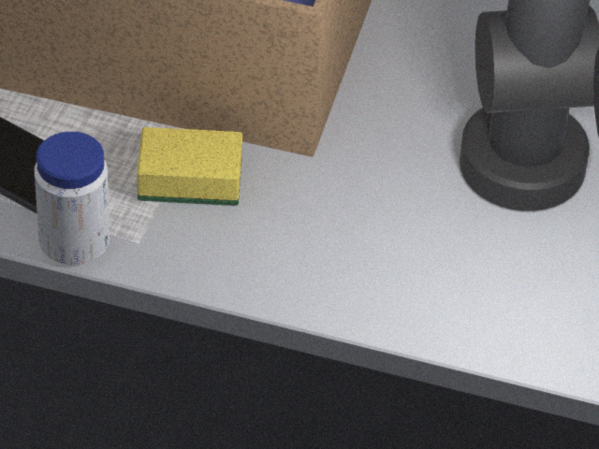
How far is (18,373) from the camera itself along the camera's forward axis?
9.981 feet

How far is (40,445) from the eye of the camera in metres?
2.969

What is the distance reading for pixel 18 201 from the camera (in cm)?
211.2

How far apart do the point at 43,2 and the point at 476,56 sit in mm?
377

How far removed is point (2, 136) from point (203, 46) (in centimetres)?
20.3

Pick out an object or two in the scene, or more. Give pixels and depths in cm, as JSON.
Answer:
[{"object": "jar", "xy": [72, 197], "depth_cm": 200.2}]

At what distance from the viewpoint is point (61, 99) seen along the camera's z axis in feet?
7.216

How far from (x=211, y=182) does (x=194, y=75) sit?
0.100 meters

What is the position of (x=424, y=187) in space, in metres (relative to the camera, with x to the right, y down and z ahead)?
(0.110, -0.032, 2.147)

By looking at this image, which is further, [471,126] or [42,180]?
[471,126]

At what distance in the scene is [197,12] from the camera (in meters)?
2.075

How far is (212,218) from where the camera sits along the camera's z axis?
211.3cm

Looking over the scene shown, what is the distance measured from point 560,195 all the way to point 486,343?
0.172 metres

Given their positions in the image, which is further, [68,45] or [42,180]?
[68,45]

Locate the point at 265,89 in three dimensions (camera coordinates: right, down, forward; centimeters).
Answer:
(-3.0, -11.7, 212.0)

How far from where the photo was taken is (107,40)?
6.985ft

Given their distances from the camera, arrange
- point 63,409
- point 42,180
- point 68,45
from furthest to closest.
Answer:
point 63,409 → point 68,45 → point 42,180

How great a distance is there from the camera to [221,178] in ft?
6.881
